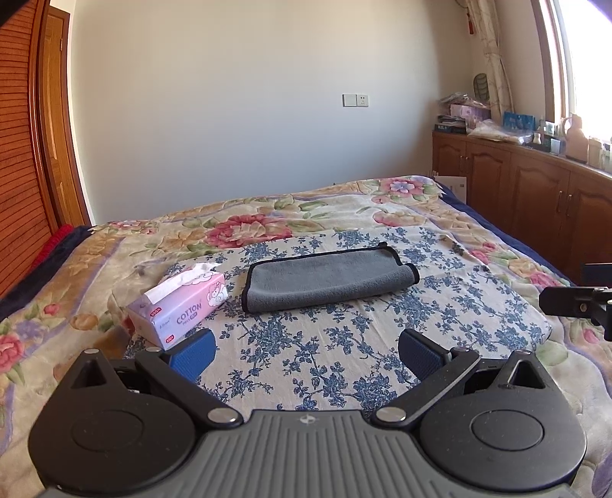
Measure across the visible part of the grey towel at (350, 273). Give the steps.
Physical span: about 29.7 cm
Edges: (242, 290), (413, 264)
Apparent span = sqrt((413 - 242)^2 + (290 - 264)^2) = 173 px
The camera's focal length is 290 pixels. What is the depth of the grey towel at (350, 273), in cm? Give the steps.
Depth = focal length * physical span / apparent span = 290 * 29.7 / 173 = 49.8 cm
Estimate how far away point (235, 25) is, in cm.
127.0
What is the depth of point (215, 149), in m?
1.64
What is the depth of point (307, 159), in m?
1.77
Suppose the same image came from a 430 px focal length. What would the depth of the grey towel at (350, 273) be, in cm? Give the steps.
Depth = focal length * physical span / apparent span = 430 * 29.7 / 173 = 73.8 cm
